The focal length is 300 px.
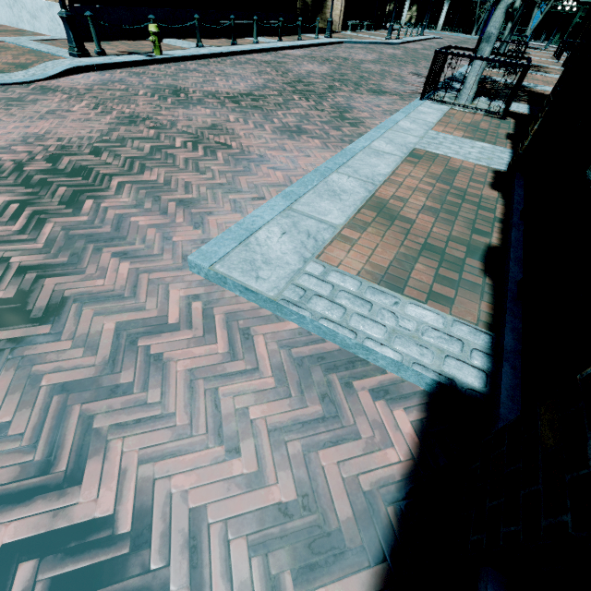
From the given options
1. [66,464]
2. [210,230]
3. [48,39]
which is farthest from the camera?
[48,39]

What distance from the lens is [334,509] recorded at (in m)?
1.47

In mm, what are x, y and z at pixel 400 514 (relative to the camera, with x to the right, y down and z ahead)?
(525, 1099, 1480)

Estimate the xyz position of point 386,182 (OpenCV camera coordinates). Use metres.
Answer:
(1.22, -1.52, 3.97)

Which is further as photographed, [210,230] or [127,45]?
[127,45]

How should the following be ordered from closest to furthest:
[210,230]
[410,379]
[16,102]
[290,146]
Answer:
[410,379]
[210,230]
[290,146]
[16,102]

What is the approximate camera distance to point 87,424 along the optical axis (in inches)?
65.1

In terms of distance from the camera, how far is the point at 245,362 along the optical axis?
2.01 meters

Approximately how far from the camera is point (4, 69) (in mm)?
6777

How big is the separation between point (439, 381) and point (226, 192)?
3.10 meters

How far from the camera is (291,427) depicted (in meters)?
1.74

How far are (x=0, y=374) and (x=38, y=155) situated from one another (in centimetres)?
354

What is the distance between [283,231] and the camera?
9.53 feet

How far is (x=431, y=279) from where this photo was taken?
261cm

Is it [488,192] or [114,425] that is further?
[488,192]

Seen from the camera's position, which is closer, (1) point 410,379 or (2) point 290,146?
(1) point 410,379

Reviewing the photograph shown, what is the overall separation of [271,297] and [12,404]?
1655 mm

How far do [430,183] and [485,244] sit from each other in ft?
4.65

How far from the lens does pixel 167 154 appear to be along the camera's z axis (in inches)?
169

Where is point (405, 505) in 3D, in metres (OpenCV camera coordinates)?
(0.56, 1.07, 1.51)

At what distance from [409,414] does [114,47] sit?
1335cm

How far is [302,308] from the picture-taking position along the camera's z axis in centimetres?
220

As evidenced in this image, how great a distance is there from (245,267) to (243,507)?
165cm
